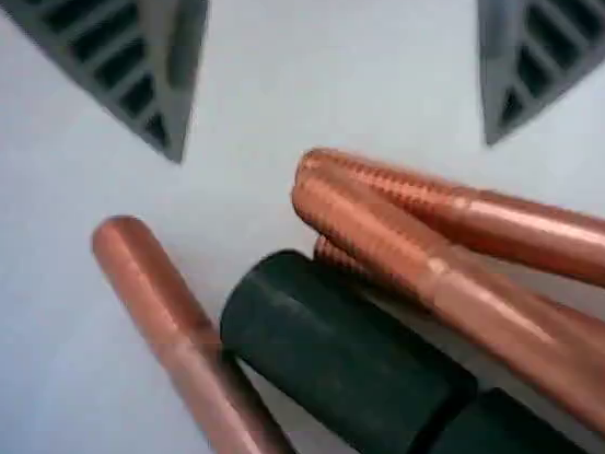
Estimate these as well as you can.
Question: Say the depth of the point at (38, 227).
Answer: 16.3 centimetres

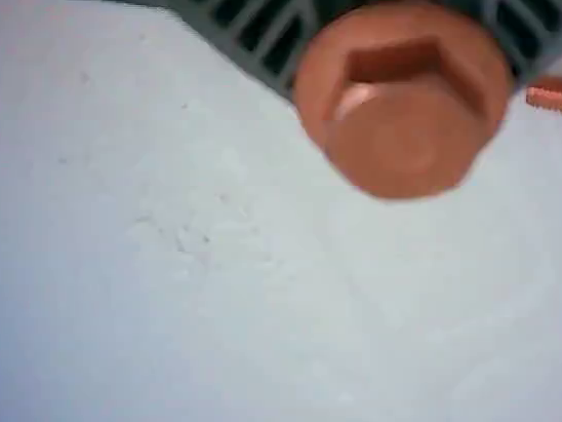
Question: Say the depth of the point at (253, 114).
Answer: 24.2 centimetres

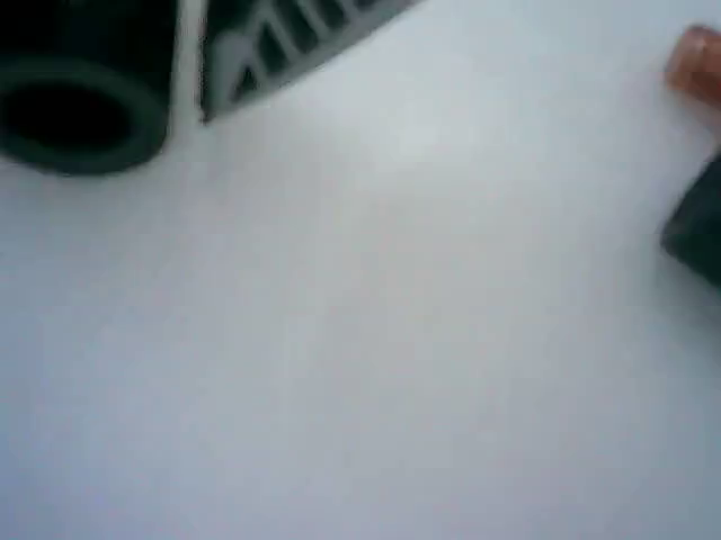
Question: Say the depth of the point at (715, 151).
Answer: 12.8 centimetres

